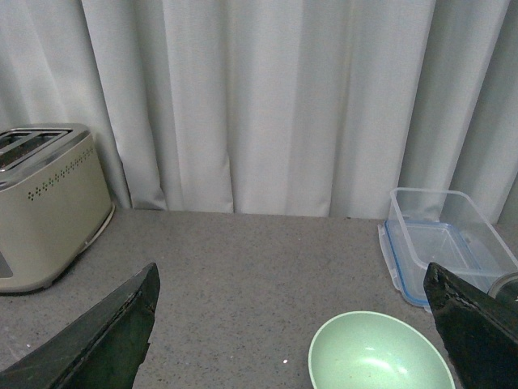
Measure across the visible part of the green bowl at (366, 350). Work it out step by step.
True span ≈ 12.9 cm
Edges: (309, 350), (436, 350)
Apparent span = 436 - 309 = 127 px
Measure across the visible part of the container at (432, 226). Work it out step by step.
True span ≈ 16.4 cm
Edges: (385, 258), (490, 224)
Apparent span = √((490 - 385)² + (258 - 224)²) = 110 px
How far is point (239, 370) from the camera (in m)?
0.366
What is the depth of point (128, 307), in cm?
7.9
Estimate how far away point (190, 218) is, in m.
0.633
